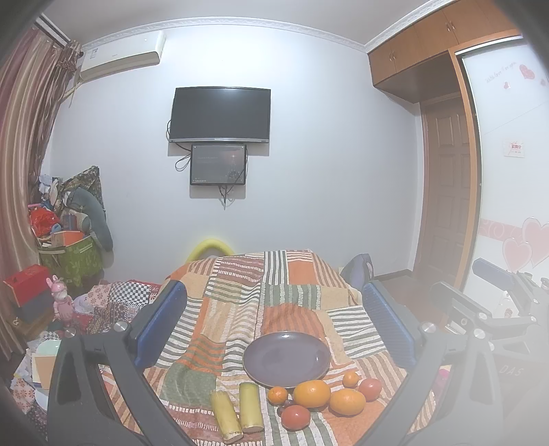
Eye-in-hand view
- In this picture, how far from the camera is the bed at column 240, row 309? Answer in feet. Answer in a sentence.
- The bed at column 240, row 309 lies at roughly 2.0 ft from the camera.
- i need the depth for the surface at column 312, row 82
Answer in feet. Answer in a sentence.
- From the lens, the surface at column 312, row 82 is about 4.9 ft away.
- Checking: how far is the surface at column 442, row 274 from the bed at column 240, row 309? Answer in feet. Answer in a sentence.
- The segment joining the surface at column 442, row 274 and the bed at column 240, row 309 has a length of 6.8 ft.
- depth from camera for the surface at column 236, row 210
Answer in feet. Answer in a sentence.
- The camera is separated from the surface at column 236, row 210 by 5.1 ft.
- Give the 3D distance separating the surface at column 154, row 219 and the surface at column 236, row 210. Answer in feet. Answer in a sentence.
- Taking depth into account, the surface at column 154, row 219 and the surface at column 236, row 210 are 2.1 ft apart.
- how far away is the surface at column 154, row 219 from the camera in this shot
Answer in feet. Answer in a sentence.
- Along the camera's viewing axis, the surface at column 154, row 219 is 4.6 ft out.
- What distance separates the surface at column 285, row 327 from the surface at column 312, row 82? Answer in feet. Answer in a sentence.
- The distance from the surface at column 285, row 327 to the surface at column 312, row 82 is 5.9 ft.
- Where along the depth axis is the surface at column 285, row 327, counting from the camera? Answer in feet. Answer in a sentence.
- Judging by eye, the surface at column 285, row 327 is 1.7 ft from the camera.
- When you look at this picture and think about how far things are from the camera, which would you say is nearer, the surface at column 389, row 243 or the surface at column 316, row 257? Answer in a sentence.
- The nearer to the camera, of the surface at column 389, row 243 and the surface at column 316, row 257, is the surface at column 316, row 257.
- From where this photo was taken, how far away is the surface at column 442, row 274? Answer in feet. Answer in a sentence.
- The camera sees the surface at column 442, row 274 at a depth of 5.2 ft.
